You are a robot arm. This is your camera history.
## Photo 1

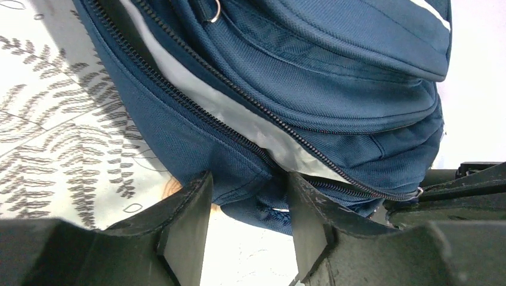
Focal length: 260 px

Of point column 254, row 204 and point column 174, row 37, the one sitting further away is point column 254, row 204.
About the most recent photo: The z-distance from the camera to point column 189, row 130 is 4.8 inches.
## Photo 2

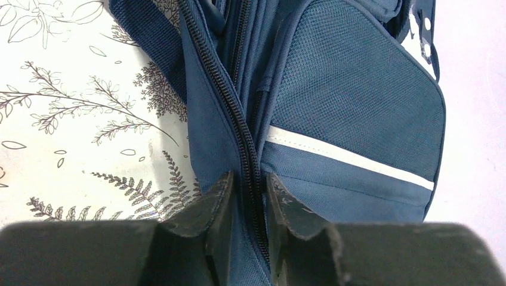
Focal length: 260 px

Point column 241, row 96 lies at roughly 5.6 inches from the camera.
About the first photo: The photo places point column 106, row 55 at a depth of 4.4 inches.
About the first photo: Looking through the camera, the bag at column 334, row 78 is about 5.7 inches away.
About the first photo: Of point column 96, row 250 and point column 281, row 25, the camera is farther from point column 281, row 25.
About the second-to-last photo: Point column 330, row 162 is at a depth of 5.3 inches.
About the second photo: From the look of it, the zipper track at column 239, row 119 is 4.9 inches from the camera.
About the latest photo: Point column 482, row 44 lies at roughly 21.2 inches from the camera.
